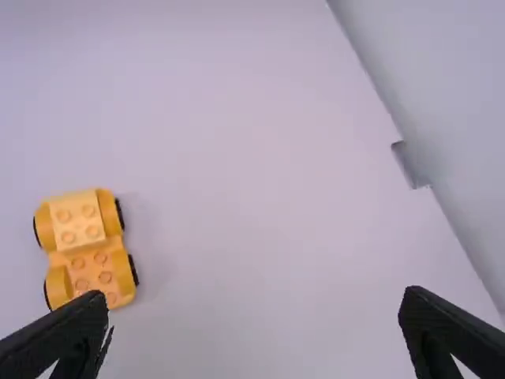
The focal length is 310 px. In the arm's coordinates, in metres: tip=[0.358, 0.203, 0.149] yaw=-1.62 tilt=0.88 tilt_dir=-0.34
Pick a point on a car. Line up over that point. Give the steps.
Car: at (77, 225)
Spot straight below the gripper: (184, 314)
Gap right in the image ≈ -0.086 m
Gap up in the image ≈ 0.059 m
Image right, in the arm's axes = (cos(yaw), sin(yaw)) = (cos(-1.62), sin(-1.62)) = (-0.049, -0.999)
Image up, in the arm's axes = (-sin(yaw), cos(yaw)) = (0.999, -0.049)
Move = gap right × image right + gap up × image up = -0.086 × (-0.049, -0.999) + 0.059 × (0.999, -0.049) = (0.063, 0.083) m
New position = tip + move = (0.358, 0.203) + (0.063, 0.083) = (0.421, 0.286) m
Distance to move = √(0.063² + 0.083²) = 0.104 m
Lined up already (within 0.02 m)? 0.104 ≥ 0.02, so no
